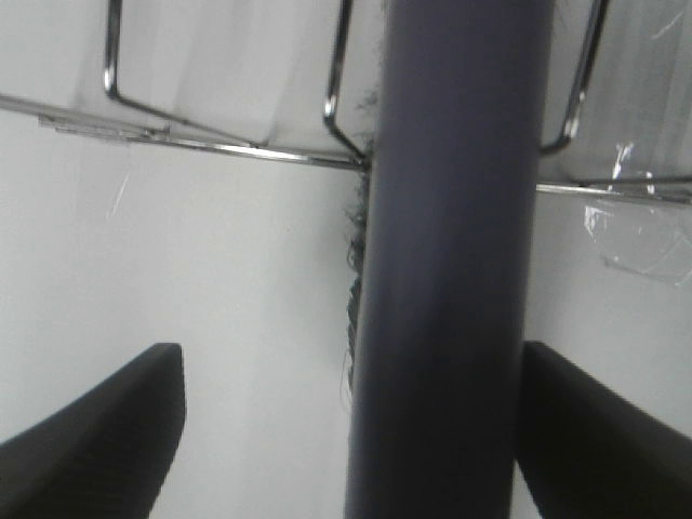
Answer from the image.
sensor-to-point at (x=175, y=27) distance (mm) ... 191
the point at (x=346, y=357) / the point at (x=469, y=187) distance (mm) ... 126
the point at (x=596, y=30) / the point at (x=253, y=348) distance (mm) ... 162
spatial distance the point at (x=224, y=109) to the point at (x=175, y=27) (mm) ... 32
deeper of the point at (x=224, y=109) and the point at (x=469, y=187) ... point at (x=224, y=109)
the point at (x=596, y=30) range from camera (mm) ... 175
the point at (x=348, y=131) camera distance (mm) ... 191
